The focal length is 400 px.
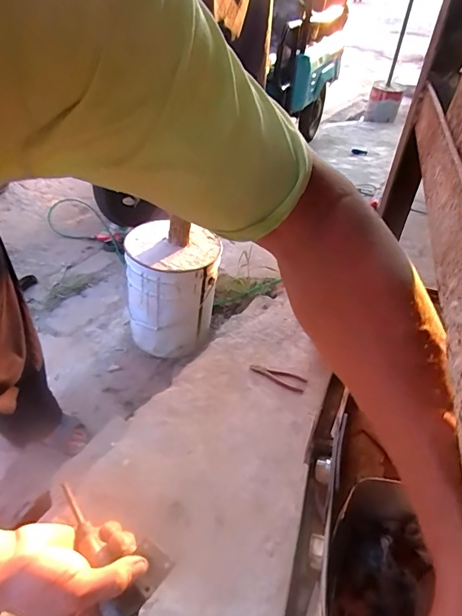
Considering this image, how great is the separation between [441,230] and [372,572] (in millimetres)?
266

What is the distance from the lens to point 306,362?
3.837ft

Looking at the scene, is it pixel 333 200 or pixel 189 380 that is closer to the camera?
pixel 333 200

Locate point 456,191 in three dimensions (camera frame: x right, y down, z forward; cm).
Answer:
(10.6, -5.5, 18.7)

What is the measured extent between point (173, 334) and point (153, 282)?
230 millimetres

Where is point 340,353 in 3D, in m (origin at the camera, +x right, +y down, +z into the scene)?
(0.076, 0.031, 0.277)

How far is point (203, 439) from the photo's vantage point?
3.131 ft

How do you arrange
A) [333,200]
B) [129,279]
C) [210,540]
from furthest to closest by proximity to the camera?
[129,279] → [210,540] → [333,200]

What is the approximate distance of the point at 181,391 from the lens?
1.053 m

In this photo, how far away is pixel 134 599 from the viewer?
0.348m

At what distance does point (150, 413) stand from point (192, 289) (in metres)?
0.384

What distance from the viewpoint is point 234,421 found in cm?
99.2

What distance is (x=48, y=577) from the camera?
319 millimetres

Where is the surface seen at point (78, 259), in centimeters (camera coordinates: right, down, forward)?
(-69.8, -22.4, 182.7)

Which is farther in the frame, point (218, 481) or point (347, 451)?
point (218, 481)

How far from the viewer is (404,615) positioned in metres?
0.285

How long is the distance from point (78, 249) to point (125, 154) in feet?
5.901

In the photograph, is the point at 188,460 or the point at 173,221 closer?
the point at 188,460

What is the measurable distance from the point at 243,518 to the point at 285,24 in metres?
2.579

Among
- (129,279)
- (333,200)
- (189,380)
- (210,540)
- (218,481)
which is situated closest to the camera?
(333,200)

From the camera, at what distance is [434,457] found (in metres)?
0.208

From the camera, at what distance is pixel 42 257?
1805 millimetres

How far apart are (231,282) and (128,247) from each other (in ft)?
1.547
